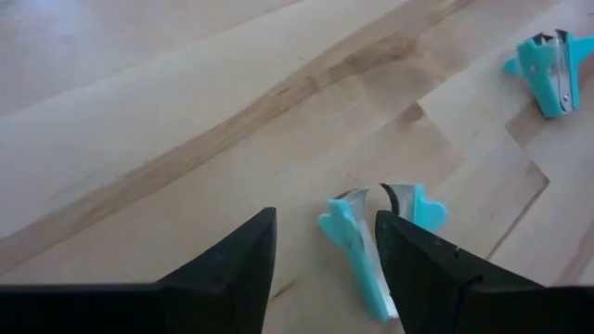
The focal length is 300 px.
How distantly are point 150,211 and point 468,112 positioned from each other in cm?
19.0

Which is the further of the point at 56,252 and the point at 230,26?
the point at 230,26

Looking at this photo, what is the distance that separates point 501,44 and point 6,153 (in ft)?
0.998

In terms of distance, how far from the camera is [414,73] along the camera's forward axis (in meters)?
0.191

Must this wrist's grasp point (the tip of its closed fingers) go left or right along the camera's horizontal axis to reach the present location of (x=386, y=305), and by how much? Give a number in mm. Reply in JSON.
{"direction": "right", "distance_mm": 25}

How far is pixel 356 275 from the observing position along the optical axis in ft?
0.412

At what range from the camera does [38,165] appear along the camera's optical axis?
0.118m

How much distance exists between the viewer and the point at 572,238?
17.5 centimetres

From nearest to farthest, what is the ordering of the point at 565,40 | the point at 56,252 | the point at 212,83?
the point at 56,252 < the point at 212,83 < the point at 565,40

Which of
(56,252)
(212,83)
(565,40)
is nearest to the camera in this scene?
(56,252)

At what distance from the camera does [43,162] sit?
11.9 centimetres

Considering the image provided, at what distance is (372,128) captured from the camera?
0.167 m

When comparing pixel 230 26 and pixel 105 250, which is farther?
pixel 230 26

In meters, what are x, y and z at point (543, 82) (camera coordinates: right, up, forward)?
(0.159, 0.058, 0.194)

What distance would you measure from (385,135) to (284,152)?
59 millimetres

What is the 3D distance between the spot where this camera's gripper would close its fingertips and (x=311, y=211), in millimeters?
31

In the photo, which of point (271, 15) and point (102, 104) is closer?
point (102, 104)

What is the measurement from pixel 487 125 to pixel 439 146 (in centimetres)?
4.4

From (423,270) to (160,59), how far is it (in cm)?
14.9

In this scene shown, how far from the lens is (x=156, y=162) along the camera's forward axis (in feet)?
0.428

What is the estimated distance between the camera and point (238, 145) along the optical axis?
143 millimetres

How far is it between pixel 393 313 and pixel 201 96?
5.14 inches

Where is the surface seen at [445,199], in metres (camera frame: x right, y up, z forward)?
(0.079, -0.016, 0.162)

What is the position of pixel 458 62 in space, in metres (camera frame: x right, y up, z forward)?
(0.110, 0.074, 0.206)

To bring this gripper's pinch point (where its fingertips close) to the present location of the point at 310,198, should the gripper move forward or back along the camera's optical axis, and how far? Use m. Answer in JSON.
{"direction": "forward", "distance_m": 0.033}

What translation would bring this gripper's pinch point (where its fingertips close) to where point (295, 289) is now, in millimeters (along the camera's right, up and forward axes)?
(-12, -31, 17)

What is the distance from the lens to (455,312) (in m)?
0.061
